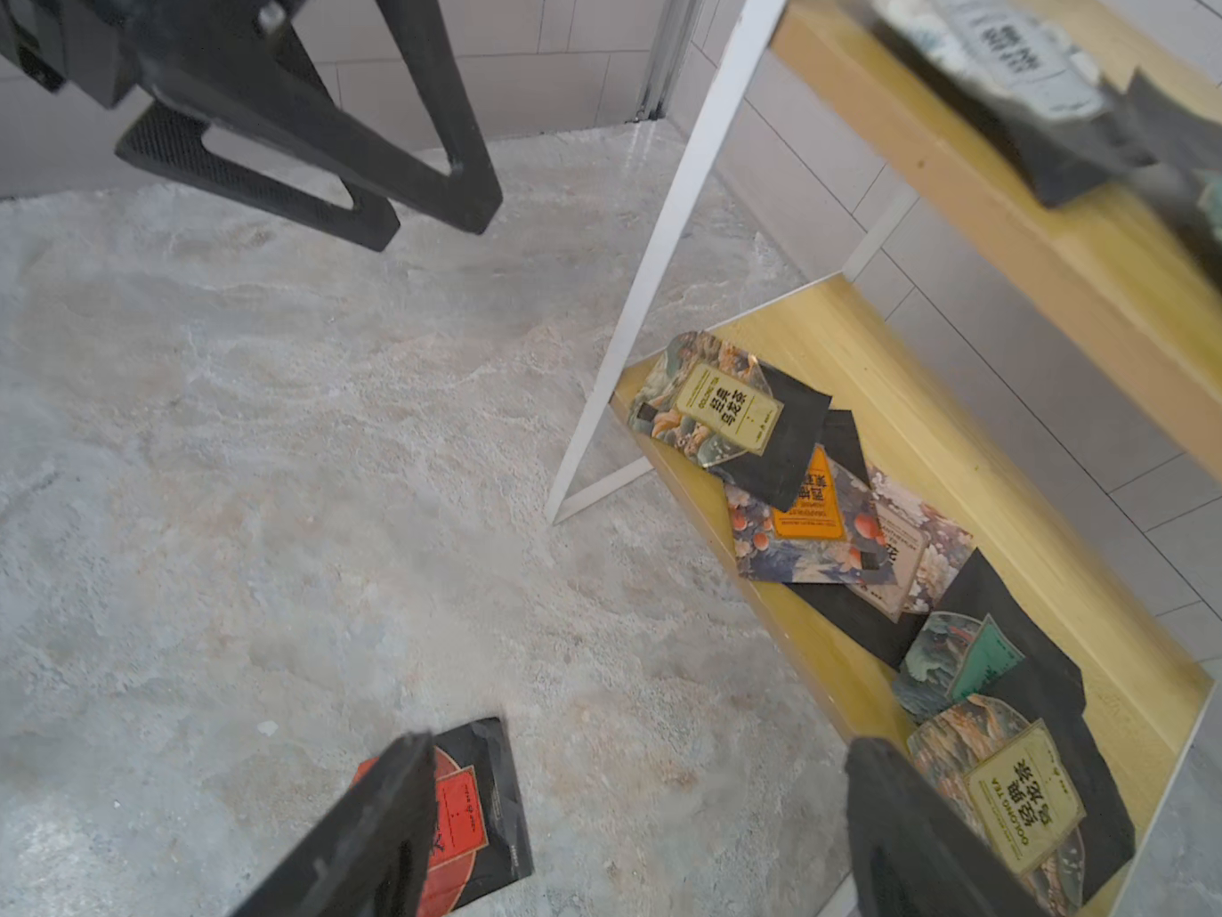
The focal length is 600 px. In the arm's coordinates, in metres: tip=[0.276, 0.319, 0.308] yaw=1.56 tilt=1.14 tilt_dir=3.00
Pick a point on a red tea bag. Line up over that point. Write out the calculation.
Red tea bag: pixel (481, 807)
Where the gripper would land: (492, 869)
Offset right in the picture ≈ -0.009 m
Offset up in the picture ≈ 0.026 m
Picture right, in the arm's axes = (cos(yaw), sin(yaw)) = (cos(1.56), sin(1.56)) = (0.011, 1.000)
Picture up, in the arm's axes = (-sin(yaw), cos(yaw)) = (-1.000, 0.011)
Move = offset right × picture right + offset up × picture up = -0.009 × (0.011, 1.000) + 0.026 × (-1.000, 0.011) = (-0.026, -0.009) m
New position = tip + move = (0.276, 0.319) + (-0.026, -0.009) = (0.250, 0.310) m
Distance to move = √((-0.026)² + (-0.009)²) = 0.028 m
Lined up already (within 0.02 m)? 0.028 ≥ 0.02, so no
